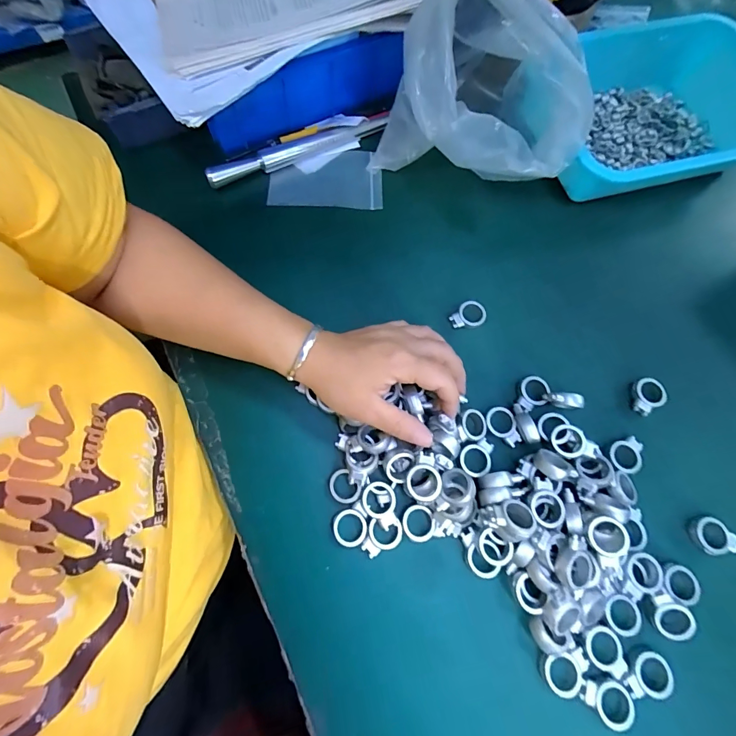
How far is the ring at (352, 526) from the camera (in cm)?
30.4
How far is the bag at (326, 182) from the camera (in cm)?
44.4
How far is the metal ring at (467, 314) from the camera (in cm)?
37.6
